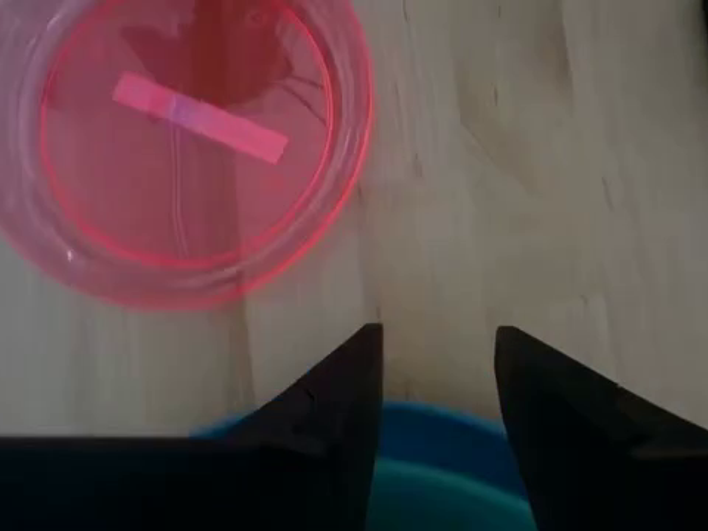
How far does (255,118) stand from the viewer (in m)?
0.198

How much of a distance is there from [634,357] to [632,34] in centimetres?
13.0

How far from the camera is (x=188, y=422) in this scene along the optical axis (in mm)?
192

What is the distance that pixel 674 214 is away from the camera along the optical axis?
0.574 feet

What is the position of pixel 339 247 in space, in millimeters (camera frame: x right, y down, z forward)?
(-5, -7, 190)

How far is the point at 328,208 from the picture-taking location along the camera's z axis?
19.2 cm

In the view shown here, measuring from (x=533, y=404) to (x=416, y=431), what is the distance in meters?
0.081

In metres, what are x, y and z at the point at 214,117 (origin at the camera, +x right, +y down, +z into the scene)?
(-0.056, -0.060, 0.200)

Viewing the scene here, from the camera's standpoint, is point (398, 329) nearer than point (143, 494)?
No

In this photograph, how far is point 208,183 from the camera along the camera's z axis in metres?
0.198

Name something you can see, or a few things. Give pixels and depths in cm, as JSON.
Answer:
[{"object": "pink plate", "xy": [173, 140], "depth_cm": 20.2}]

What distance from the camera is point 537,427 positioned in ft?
0.258

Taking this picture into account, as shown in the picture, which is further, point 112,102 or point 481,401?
point 112,102

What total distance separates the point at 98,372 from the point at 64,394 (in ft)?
0.052

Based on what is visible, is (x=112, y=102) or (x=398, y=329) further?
(x=112, y=102)

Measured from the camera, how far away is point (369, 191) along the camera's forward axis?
0.625ft

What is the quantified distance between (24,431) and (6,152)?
11.2 centimetres

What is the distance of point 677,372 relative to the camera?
0.169 meters
